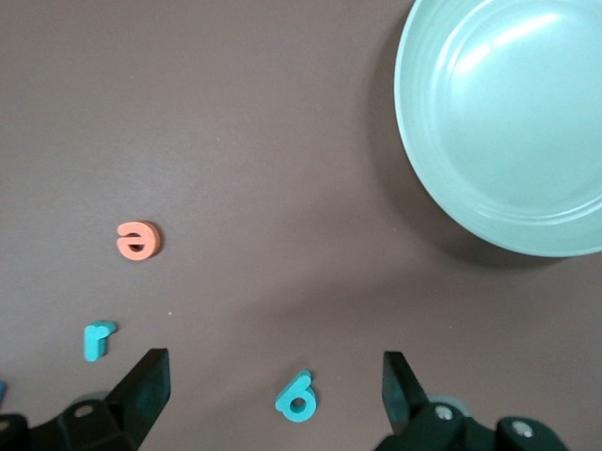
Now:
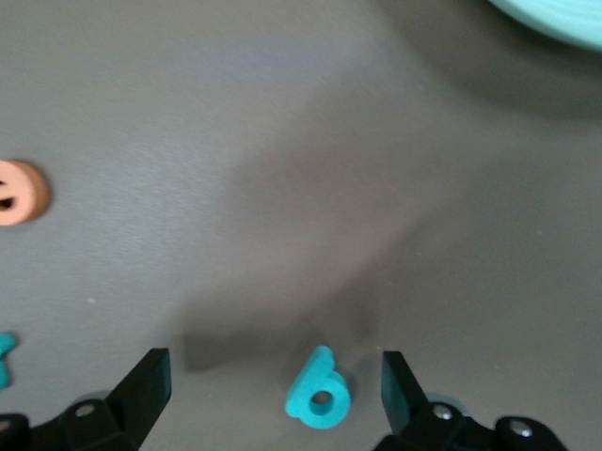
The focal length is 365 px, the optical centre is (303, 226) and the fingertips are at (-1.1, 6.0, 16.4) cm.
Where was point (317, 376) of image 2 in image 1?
[298, 388]
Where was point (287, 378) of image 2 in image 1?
[279, 386]
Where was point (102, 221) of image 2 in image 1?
[190, 264]
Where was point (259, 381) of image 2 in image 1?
[261, 384]
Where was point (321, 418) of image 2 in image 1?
[296, 415]
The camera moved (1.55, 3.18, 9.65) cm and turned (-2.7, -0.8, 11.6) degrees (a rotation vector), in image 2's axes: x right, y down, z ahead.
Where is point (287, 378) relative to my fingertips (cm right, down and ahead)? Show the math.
Match in image 1: (279, 386)
Lens distortion: small
With the camera's turn undone = (279, 386) rotated by (2.7, 0.8, -11.6) degrees = (315, 367)
Disparity in x = 315 - 287 = 28 px
Pixels from centre = 315 - 303 = 12 px
Depth = (focal length · move right - pixels from centre · move ahead) / disparity = (365 · 1.55 - 12 · 9.65) / 28 = (565.75 - 115.8) / 28 = 449.95 / 28 = 16.1 cm
Right of the camera = (x - centre x) · depth / focal length = (287 - 303) · 16.1 / 365 = -0.7 cm
Down from the camera = (y - centre y) · depth / focal length = (378 - 226) · 16.1 / 365 = 6.7 cm
Offset = (right, down, depth) - fingertips = (-0.7, 6.7, 16.1) - (-1.1, 6.0, 16.4) = (0.4, 0.7, -0.3) cm
Between the fingers? yes
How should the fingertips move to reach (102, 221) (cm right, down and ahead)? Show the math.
Match in image 1: (190, 264)
Lens distortion: small
With the camera's turn undone = (190, 264) rotated by (2.7, 0.8, -11.6) degrees = (204, 268)
Disparity in x = 204 - 102 = 102 px
Pixels from centre = 204 - 303 = -99 px
Depth = (focal length · move right - pixels from centre · move ahead) / disparity = (365 · 1.55 - (-99) · 9.65) / 102 = (565.75 - (-955.35)) / 102 = 1521.1 / 102 = 14.9 cm
Right of the camera = (x - centre x) · depth / focal length = (102 - 303) · 14.9 / 365 = -8.2 cm
Down from the camera = (y - centre y) · depth / focal length = (221 - 226) · 14.9 / 365 = -0.2 cm
Offset = (right, down, depth) - fingertips = (-8.2, -0.2, 14.9) - (-1.1, 6.0, 16.4) = (-7.1, -6.2, -1.5) cm
Between the fingers? no
